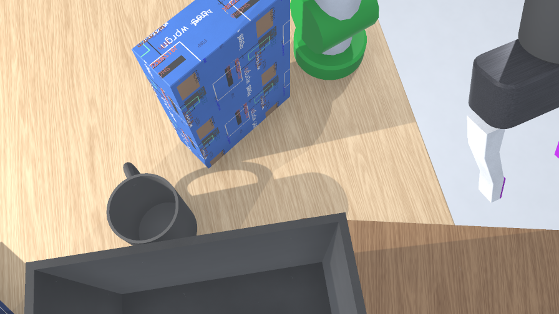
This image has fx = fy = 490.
[request] Which has more distance from the camera: the spot at pixel column 7, row 310 or the box seen at column 219, row 70? Use a full sentence.
[reply] Ranking the box seen at column 219, row 70 and the spot at pixel column 7, row 310 by depth, the farther comes out as the spot at pixel column 7, row 310.
[request] Guess how far the spot at pixel column 450, row 313 is from the lens. Use a full sentence.
[reply] From the look of it, the spot at pixel column 450, row 313 is 58.0 cm from the camera.
[request] Which is the more distant of the spot at pixel column 243, row 134 and the spot at pixel column 379, row 14? Use a full sentence.
[reply] Depth comparison of the spot at pixel column 243, row 134 and the spot at pixel column 379, row 14: the farther is the spot at pixel column 379, row 14.
[request] What's the camera depth reading for the mug seen at column 148, row 209? Use a full sentence.
[reply] The z-distance from the camera to the mug seen at column 148, row 209 is 62.8 cm.
[request] closer one? the spot at pixel column 437, row 57 / the spot at pixel column 362, row 308
Use a full sentence.
[reply] Comparing the spot at pixel column 437, row 57 and the spot at pixel column 362, row 308, the smaller distance from the camera belongs to the spot at pixel column 362, row 308.
[request] How far into the scene is the spot at pixel column 355, row 194, counting from the camera? Use a full sentence.
[reply] Seen from the camera, the spot at pixel column 355, row 194 lies at a depth of 63.6 cm.
